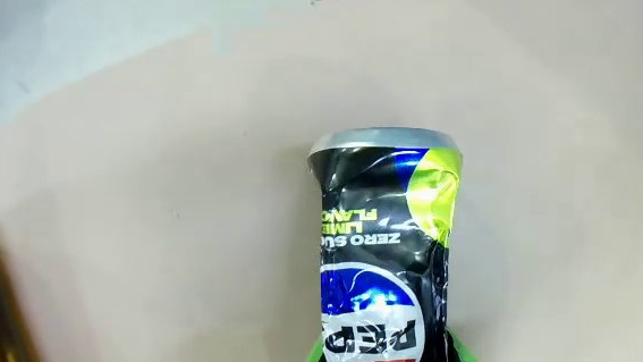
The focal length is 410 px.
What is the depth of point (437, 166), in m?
0.115
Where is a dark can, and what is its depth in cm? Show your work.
Location: (388, 179)
Opposite edges: (321, 303), (446, 303)
Size in the image = 446 - 321 = 125 px
Real size ≈ 3.8 cm
Distance = focal length · real size / size in the image = 410 · 3.8 / 125 = 12.5 cm
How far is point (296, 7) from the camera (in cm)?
15.3
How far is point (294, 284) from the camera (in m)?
0.164
